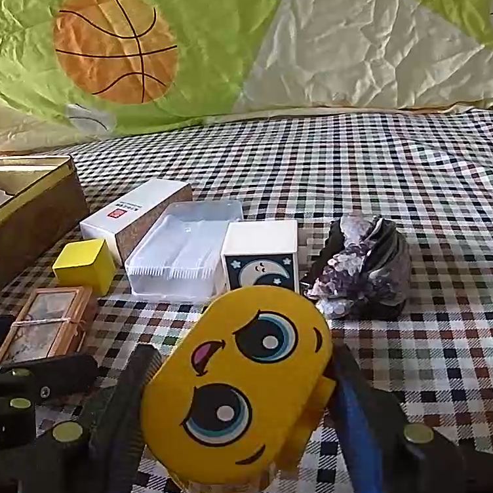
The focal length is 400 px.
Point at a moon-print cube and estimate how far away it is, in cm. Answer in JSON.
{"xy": [259, 252], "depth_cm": 19.8}
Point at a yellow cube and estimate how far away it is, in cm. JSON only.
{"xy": [84, 264], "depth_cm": 22.3}
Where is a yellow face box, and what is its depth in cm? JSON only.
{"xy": [233, 406], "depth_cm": 9.4}
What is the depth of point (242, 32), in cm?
40.5
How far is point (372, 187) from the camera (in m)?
0.306
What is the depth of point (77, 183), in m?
0.316
